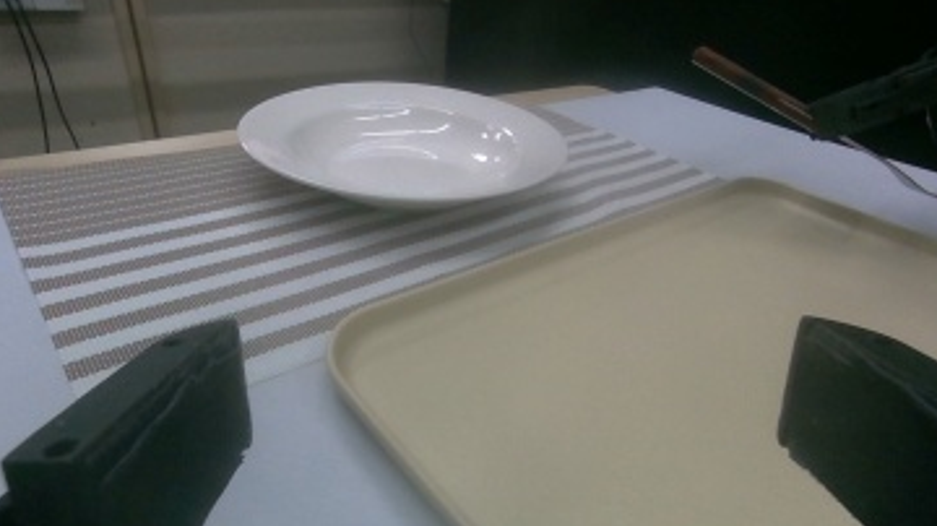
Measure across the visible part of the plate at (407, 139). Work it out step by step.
Physical span ≈ 20.7 cm
Edge pixels: (240, 144), (566, 144)
Span in pixels = 566 - 240 = 326 px
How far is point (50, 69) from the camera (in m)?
1.18
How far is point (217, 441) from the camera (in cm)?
8.1
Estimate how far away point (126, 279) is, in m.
0.27
